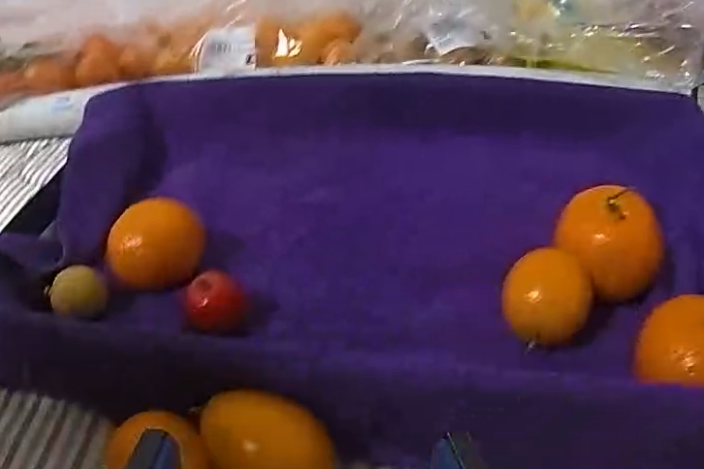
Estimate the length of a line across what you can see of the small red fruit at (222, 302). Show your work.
Real size: about 2.5 cm
Edges: (182, 298), (249, 305)
Size in the image = sqrt((249 - 182)^2 + (305 - 298)^2) = 67 px
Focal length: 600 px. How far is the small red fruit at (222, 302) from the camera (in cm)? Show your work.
Depth = focal length * real size / size in the image = 600 * 2.5 / 67 = 22.4 cm
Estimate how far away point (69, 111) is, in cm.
38.4
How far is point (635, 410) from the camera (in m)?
0.14
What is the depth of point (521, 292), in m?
0.19
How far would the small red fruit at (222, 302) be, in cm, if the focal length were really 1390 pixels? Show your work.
Depth = focal length * real size / size in the image = 1390 * 2.5 / 67 = 51.9 cm
